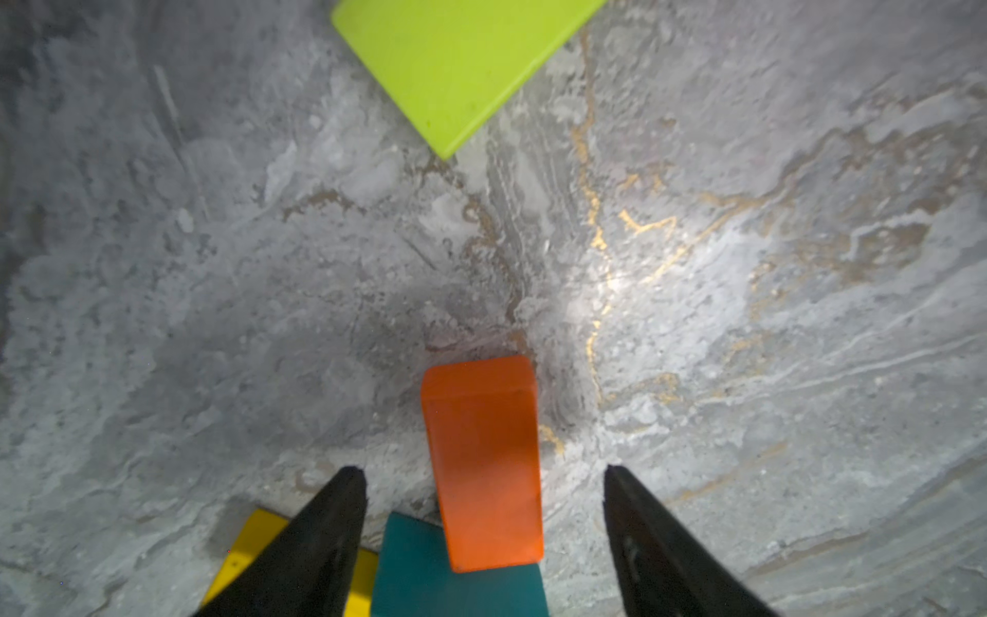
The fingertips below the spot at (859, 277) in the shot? Yes.
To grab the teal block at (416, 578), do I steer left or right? Left, no doubt.
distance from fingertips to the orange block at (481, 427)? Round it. Close to 2 centimetres.
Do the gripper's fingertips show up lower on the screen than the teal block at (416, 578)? No.
